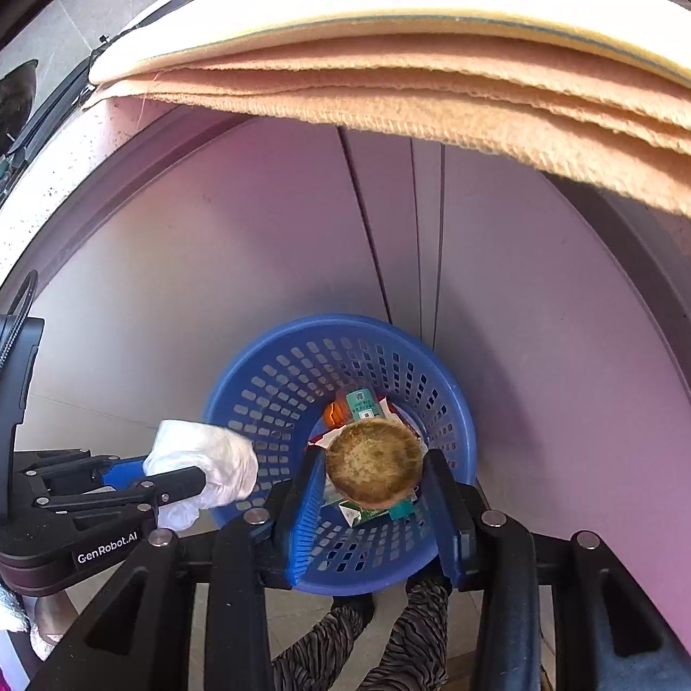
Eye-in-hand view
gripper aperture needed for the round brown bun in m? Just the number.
0.033

